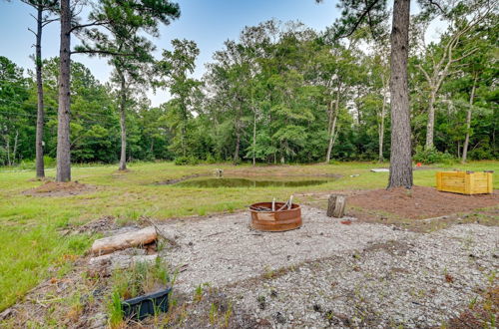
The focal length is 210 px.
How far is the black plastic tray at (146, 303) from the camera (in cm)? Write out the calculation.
Opposite edges: (122, 312), (169, 299)
Actual span: about 37.5 cm
Apparent span = sqrt((169 - 122)^2 + (312 - 299)^2) = 49 px
Depth = focal length * actual span / apparent span = 210 * 37.5 / 49 = 160.7 cm
